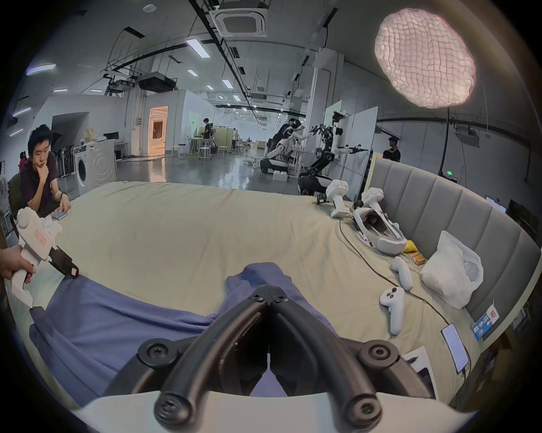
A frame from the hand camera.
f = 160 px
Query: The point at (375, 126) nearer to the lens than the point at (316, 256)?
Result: Nope
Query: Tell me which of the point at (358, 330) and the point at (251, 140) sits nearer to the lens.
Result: The point at (358, 330)
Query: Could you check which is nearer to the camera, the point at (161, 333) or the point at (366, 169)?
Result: The point at (161, 333)
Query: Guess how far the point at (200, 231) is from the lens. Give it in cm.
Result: Around 48.1 cm
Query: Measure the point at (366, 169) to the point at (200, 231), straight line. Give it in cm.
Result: Around 262.2 cm
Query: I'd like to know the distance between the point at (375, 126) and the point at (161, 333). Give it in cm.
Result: Around 296.4 cm
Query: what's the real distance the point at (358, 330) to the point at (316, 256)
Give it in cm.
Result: Around 24.7 cm
